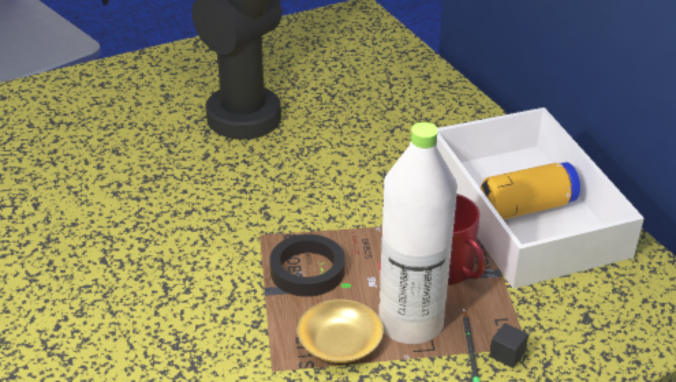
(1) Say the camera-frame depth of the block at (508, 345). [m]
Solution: 1.27 metres.
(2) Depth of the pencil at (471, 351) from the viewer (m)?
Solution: 1.30 metres.
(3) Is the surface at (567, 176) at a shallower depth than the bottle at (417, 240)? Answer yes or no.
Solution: No.
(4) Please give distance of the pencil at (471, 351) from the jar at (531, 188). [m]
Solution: 0.30 metres.
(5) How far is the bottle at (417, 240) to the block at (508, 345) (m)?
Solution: 0.19 metres.
